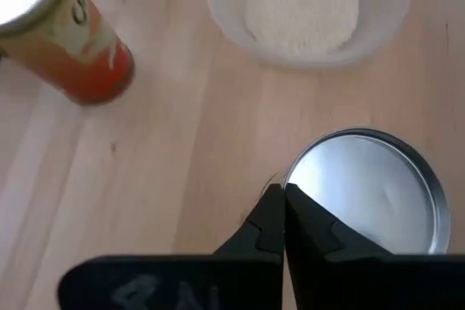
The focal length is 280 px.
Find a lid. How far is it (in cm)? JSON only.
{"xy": [360, 171], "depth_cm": 13.9}
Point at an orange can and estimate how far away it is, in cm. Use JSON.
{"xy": [54, 34], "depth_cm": 16.1}
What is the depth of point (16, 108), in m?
0.234
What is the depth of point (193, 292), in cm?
3.3
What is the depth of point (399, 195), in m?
0.139
